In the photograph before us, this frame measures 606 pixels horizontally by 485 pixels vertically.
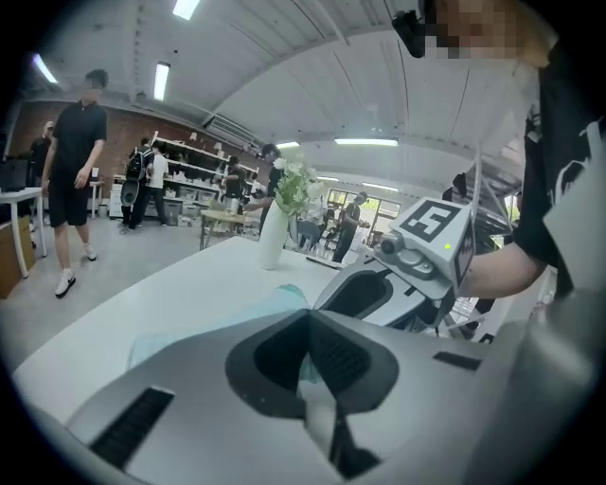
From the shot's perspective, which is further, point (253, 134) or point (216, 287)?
point (253, 134)

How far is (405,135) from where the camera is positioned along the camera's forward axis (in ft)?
6.502

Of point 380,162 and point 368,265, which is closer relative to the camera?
point 368,265

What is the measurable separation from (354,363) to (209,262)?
402 millimetres

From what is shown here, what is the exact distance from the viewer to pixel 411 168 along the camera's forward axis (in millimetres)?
3010

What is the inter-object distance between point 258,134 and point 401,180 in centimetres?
447.7

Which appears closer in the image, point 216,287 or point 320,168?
point 216,287

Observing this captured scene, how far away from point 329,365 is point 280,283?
306 mm

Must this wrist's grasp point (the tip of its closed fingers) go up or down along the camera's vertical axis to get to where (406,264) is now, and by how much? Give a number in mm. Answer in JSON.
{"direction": "up", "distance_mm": 30}

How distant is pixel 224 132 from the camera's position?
9.822ft

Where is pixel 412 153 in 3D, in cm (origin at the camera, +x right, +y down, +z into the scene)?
(230.5, -192.1, 242.2)

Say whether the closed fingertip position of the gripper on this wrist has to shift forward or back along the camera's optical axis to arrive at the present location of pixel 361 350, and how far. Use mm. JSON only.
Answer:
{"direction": "back", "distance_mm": 48}

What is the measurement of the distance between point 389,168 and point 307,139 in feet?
7.908

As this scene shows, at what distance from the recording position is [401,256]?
13.7cm

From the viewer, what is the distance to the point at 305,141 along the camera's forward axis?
3.148m

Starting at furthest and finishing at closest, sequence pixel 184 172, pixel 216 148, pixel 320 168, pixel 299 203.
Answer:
pixel 320 168 > pixel 216 148 > pixel 184 172 > pixel 299 203

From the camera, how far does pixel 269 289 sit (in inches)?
12.80

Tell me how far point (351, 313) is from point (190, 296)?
0.271 m

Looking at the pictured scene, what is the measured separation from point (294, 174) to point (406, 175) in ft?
15.381

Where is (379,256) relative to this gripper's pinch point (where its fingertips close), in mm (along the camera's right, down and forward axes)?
(82, -35, 57)

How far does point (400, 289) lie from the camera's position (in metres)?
0.122

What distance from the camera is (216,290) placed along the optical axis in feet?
0.840

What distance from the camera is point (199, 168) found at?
2.849 metres

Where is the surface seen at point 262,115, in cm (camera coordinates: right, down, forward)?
(-99.3, -285.3, 252.7)

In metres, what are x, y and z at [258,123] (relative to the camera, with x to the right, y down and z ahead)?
(-1.238, -2.998, 2.924)

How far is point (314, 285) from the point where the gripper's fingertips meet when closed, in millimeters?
312

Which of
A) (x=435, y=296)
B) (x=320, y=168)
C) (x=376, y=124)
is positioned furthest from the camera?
(x=320, y=168)
